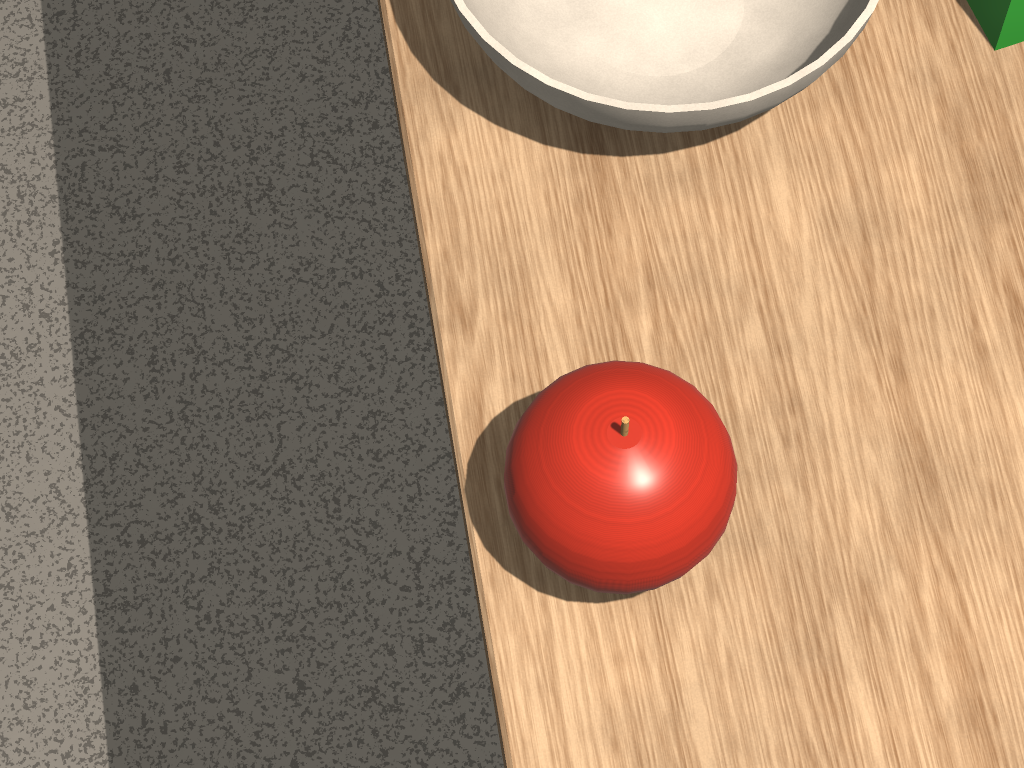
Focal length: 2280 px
Between the surface at x=727, y=532 and the surface at x=97, y=44, the one that comes first in depth is the surface at x=727, y=532.
The distance from the camera to the surface at x=442, y=616 is 69.7 in.
For the surface at x=710, y=95 versus the surface at x=547, y=405, closer to the camera is the surface at x=547, y=405.
Seen from the camera, the surface at x=371, y=19 lies at a depth of 79.2 in.
